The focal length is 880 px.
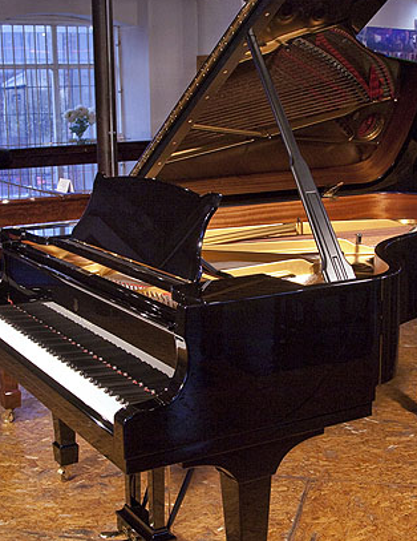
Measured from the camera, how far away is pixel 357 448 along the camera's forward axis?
355cm

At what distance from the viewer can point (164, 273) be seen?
2315 mm

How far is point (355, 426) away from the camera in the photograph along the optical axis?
3804mm

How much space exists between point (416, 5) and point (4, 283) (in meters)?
10.2

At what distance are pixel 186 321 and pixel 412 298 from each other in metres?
1.55

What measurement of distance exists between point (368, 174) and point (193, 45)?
9.55 meters

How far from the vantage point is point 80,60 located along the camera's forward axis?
13.2 m

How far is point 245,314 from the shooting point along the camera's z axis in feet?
6.79

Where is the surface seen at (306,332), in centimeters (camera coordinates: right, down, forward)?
(24, 15, 217)

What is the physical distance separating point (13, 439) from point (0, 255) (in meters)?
0.99

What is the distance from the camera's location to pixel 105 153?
7.15 metres

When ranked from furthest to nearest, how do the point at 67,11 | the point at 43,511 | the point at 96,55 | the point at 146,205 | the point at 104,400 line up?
the point at 67,11 → the point at 96,55 → the point at 43,511 → the point at 146,205 → the point at 104,400

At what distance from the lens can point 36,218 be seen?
4.11 metres

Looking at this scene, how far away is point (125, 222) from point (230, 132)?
1048mm

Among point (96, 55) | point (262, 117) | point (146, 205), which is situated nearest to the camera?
point (146, 205)

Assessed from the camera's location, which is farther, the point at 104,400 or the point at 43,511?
the point at 43,511

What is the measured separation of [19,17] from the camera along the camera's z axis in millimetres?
12180

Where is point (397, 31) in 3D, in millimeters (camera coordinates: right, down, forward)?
(2524, -3186, 11753)

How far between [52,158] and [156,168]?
19.4 ft

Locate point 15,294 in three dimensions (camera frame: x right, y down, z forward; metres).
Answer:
(-0.65, 0.08, 2.99)

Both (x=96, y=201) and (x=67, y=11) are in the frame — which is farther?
(x=67, y=11)

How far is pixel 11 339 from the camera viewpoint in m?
2.66
